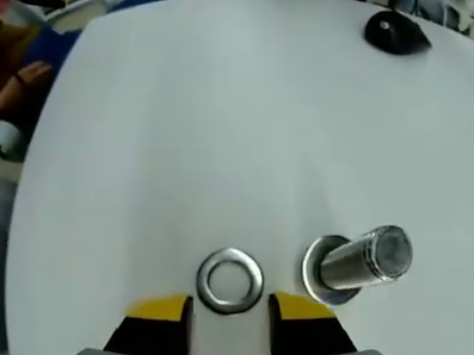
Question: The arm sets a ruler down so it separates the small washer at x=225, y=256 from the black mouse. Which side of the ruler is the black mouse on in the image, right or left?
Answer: Right.

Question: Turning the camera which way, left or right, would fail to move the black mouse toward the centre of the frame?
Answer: Left.

